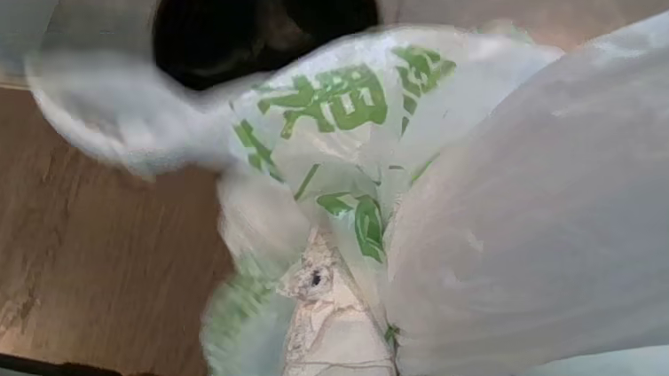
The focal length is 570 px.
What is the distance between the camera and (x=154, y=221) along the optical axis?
752 mm

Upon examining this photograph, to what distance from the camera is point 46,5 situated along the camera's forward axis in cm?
86.3

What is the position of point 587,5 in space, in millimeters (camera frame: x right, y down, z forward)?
(356, -254, 830)

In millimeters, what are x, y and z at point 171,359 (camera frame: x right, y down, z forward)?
(-201, 211, 682)

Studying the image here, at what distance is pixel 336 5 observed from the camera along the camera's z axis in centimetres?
54.3

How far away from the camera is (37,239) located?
0.753 meters

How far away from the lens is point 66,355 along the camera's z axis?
2.273 feet

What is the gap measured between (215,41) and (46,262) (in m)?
0.400

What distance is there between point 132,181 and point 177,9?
1.067 ft

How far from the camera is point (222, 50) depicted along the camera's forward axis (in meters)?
0.569

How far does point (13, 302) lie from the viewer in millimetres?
722

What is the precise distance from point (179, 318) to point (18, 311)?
0.216m

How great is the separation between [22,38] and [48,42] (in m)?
0.050

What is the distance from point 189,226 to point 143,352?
17.0cm

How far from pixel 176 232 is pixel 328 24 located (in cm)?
34.5

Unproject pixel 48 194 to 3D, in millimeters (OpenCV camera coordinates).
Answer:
(-392, 10, 776)

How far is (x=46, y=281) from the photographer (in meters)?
0.730

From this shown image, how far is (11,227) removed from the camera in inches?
29.97
